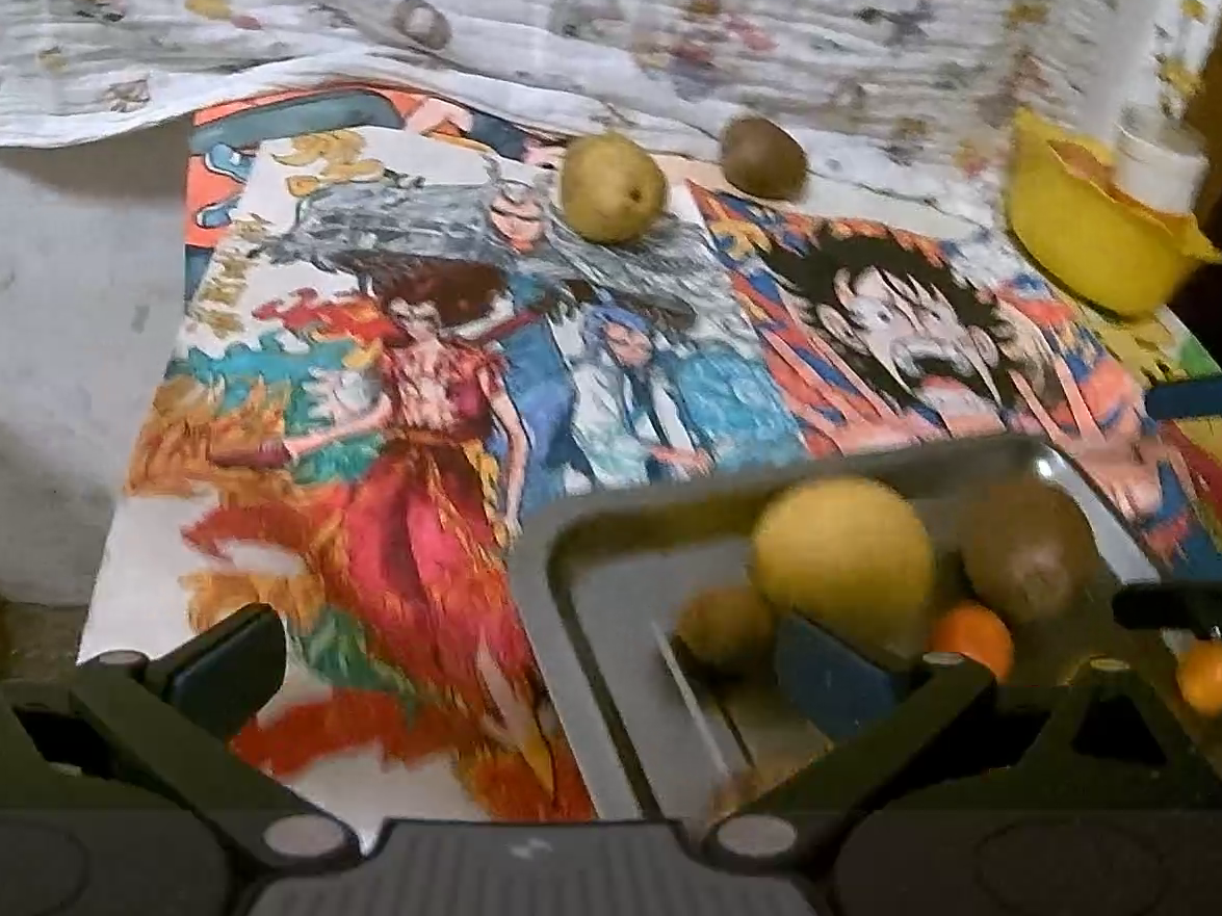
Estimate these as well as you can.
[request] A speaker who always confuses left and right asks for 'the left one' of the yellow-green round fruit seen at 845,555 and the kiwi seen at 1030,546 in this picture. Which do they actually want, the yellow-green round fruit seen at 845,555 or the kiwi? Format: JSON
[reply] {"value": "the kiwi"}
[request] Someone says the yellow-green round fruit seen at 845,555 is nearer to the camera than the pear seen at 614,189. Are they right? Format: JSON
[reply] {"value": "yes"}
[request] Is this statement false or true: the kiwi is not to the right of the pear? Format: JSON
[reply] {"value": "false"}
